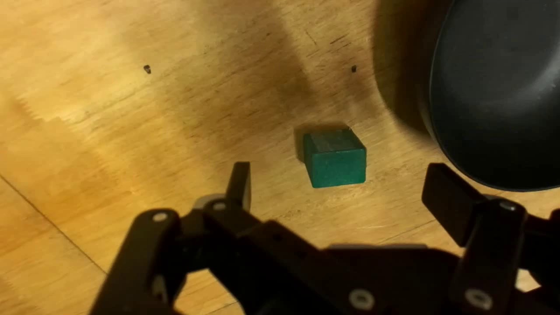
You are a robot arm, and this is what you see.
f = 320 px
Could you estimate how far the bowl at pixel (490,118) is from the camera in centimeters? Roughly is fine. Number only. 25
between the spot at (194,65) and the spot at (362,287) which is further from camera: spot at (194,65)
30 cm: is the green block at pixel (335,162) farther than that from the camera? nope
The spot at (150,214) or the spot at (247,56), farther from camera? spot at (247,56)
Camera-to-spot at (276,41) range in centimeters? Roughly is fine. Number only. 24
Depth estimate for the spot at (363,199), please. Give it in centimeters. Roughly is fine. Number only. 29
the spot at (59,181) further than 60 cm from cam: nope
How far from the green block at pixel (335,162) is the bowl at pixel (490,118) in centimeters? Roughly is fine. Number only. 14
